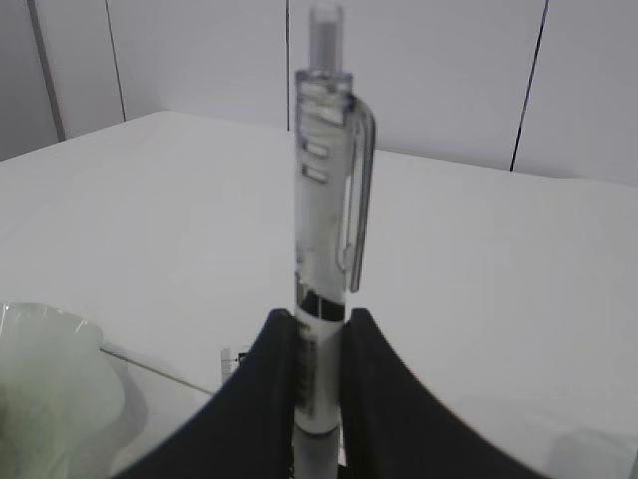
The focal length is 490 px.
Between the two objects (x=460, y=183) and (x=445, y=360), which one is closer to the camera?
(x=445, y=360)

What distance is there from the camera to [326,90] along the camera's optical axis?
0.090 m

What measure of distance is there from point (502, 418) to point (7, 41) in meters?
1.175

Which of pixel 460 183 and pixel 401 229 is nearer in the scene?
pixel 401 229

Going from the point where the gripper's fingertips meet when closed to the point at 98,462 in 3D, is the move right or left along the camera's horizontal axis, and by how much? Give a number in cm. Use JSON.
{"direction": "left", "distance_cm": 13.4}

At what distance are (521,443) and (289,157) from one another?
1.848ft

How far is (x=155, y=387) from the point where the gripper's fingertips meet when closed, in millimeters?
276

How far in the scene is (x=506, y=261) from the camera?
1.687ft

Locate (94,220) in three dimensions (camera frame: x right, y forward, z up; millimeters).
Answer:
(-268, 582, 1)

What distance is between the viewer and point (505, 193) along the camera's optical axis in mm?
676

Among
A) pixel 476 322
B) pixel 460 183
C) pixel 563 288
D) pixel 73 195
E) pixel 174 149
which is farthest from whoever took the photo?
pixel 174 149

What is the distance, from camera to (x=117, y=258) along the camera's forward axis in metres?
0.506

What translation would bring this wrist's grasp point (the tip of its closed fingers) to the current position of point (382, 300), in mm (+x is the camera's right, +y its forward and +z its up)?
(57, 329, -48)

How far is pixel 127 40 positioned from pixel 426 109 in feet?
2.057

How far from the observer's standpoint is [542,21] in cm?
66.8

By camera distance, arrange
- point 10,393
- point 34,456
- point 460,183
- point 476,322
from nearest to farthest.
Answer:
point 34,456
point 10,393
point 476,322
point 460,183

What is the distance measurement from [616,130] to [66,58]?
1.083m

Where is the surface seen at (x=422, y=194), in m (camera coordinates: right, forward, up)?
(0.138, 0.668, 0.037)

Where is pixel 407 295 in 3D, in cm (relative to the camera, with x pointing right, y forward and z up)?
(8.0, 45.7, -7.0)

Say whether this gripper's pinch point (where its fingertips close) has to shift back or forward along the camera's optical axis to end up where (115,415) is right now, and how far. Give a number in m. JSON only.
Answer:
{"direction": "forward", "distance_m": 0.147}

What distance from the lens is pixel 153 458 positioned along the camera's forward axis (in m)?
0.063

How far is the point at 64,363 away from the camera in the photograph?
0.322 meters

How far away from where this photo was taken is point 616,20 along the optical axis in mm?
633

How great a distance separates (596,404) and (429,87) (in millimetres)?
545

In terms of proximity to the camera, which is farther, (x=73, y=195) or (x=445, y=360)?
(x=73, y=195)

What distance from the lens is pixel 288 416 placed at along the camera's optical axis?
0.301 ft
